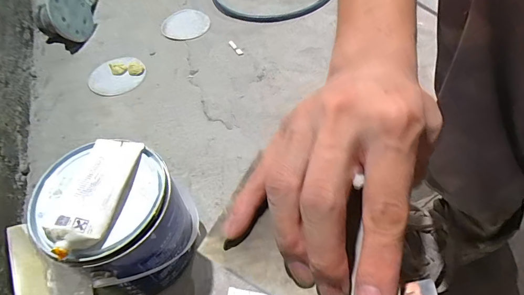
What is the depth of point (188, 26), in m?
0.832
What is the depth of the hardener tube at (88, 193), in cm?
35.5
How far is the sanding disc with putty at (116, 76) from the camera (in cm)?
72.5
